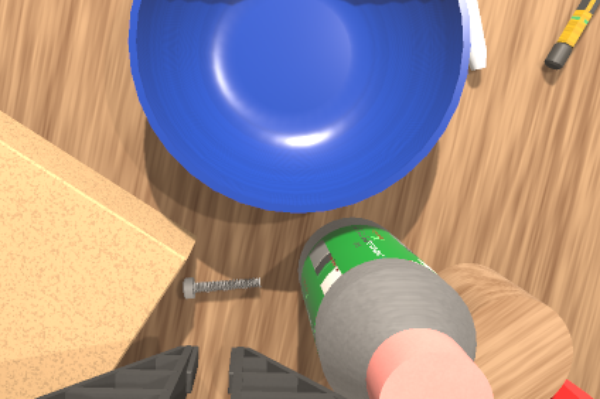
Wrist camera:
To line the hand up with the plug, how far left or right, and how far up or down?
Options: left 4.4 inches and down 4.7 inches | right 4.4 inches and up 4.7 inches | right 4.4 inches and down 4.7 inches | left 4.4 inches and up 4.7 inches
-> right 4.4 inches and up 4.7 inches
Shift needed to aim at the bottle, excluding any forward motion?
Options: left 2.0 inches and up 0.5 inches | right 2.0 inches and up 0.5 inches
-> right 2.0 inches and up 0.5 inches
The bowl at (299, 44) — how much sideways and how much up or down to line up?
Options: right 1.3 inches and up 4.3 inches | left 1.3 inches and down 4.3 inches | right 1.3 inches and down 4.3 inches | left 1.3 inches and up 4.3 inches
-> right 1.3 inches and up 4.3 inches
